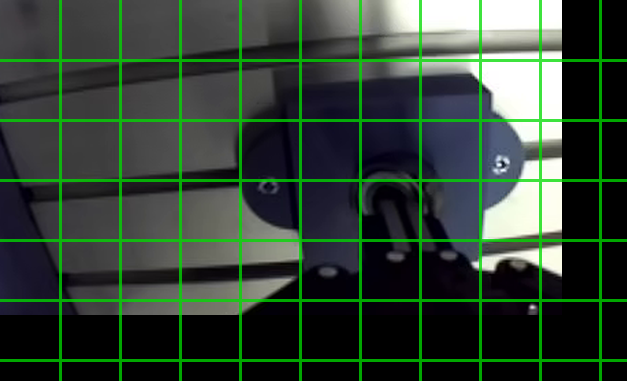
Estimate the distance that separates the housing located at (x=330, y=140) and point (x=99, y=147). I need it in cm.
10.0 centimetres or so.

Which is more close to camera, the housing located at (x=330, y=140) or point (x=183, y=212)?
The housing located at (x=330, y=140).

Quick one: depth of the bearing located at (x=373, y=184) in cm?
Depth: 18.6 centimetres.

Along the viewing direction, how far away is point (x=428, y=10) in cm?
Estimated at 18.8 centimetres.

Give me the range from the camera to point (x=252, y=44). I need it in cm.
Depth: 19.5 centimetres.

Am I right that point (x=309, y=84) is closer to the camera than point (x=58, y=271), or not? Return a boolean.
True

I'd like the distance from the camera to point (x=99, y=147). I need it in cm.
Point (x=99, y=147) sits about 21.6 centimetres away.

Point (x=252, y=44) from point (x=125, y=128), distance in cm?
Around 6.4 centimetres, point to point.

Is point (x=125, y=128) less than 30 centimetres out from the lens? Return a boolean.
True

